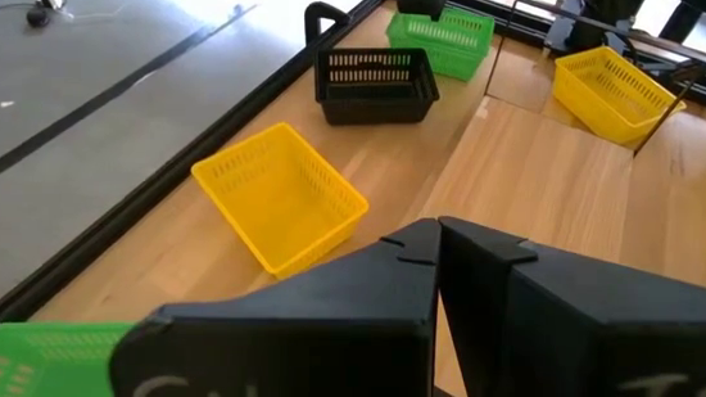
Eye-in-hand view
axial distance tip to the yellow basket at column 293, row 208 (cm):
32.0
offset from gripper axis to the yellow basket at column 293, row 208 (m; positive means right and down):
(-0.123, 0.142)
